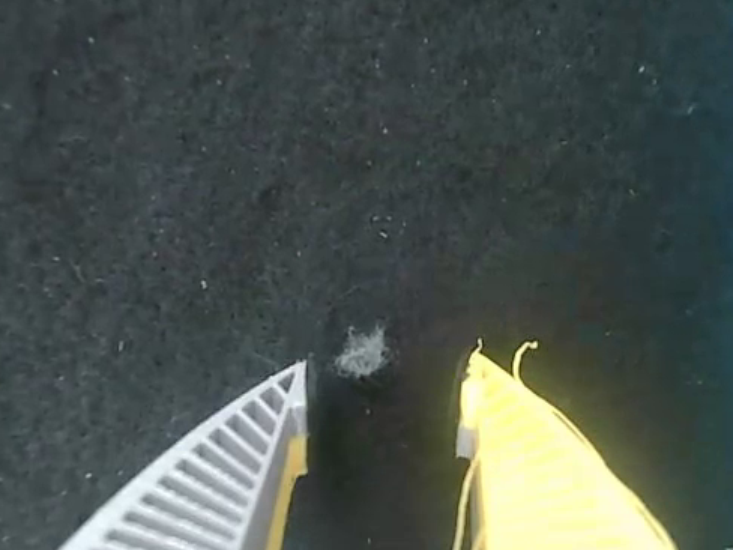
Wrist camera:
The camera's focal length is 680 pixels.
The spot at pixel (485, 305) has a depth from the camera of 12.9 cm.
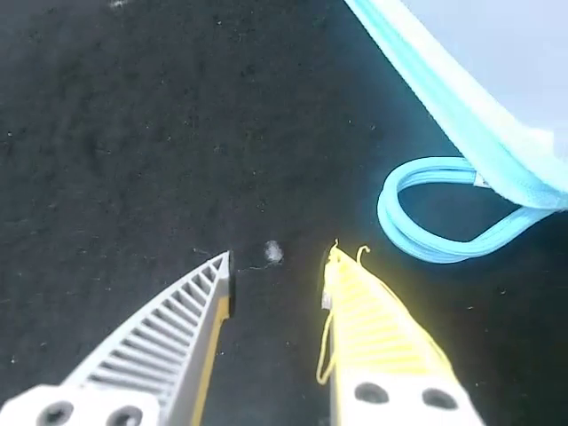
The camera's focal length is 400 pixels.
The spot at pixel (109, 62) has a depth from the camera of 25.0 cm.
